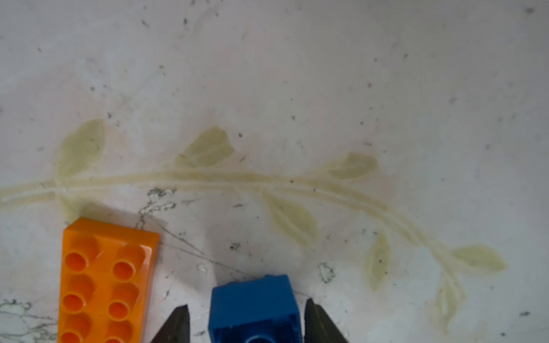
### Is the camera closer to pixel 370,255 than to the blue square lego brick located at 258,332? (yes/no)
No

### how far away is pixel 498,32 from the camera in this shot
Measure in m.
0.098

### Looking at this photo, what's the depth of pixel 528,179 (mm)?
115

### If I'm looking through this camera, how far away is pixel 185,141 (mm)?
89

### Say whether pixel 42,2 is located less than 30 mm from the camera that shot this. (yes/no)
No

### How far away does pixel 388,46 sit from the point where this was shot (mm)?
93

